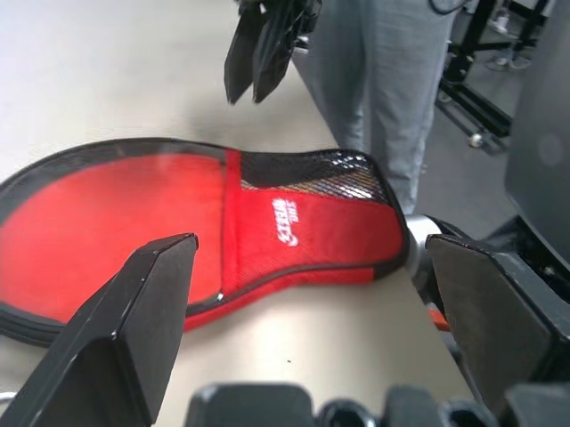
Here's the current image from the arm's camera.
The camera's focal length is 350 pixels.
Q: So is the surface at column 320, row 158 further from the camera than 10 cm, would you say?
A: yes
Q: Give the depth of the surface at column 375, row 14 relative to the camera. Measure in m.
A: Somewhere near 0.685 m.
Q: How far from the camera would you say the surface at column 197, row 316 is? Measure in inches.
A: Around 6.8 in.
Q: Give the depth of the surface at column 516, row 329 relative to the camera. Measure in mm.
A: Its depth is about 67 mm.
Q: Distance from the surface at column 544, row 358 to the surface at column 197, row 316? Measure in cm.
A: Just about 14.6 cm.
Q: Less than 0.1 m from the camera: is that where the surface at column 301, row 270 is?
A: no
